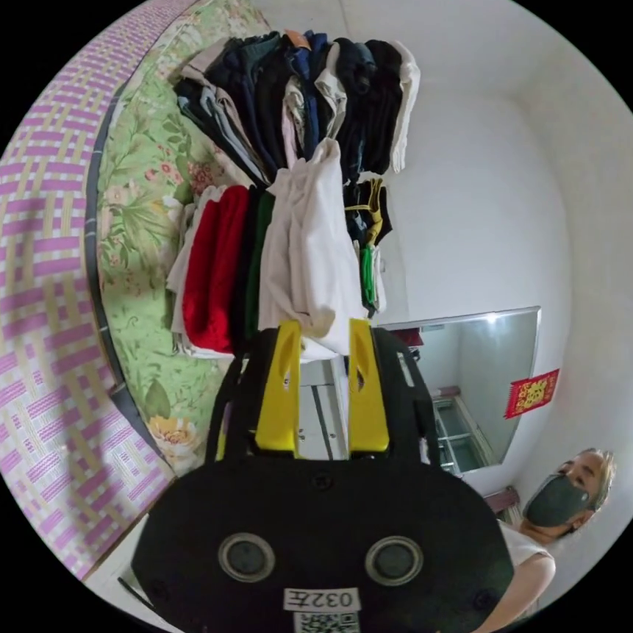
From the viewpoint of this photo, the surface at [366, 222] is 75.7 cm away.
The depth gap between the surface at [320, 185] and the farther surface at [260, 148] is 18.0 cm.
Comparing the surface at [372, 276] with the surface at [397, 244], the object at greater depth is the surface at [397, 244].
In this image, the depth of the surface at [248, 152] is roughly 39.6 cm.
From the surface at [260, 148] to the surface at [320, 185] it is 33.3 cm.
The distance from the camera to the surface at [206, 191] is 28.7 cm.
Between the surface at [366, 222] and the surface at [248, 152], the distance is 51.6 cm.
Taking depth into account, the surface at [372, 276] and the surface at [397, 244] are 97.8 cm apart.
